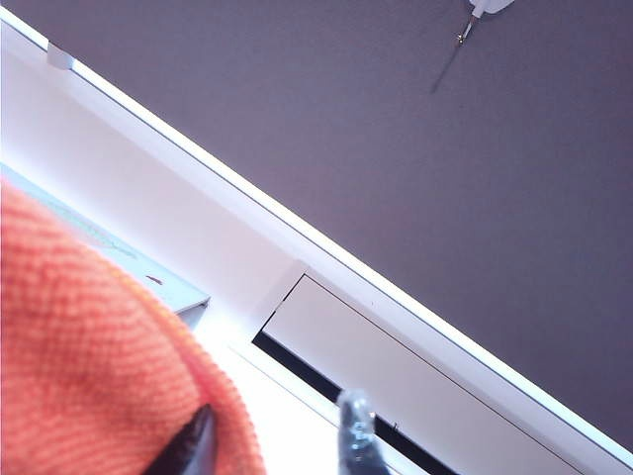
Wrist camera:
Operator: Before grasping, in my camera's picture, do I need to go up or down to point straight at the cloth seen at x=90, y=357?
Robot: up
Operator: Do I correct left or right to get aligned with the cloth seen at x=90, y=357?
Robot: left
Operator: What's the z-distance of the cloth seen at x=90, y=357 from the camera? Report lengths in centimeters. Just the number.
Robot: 7.1
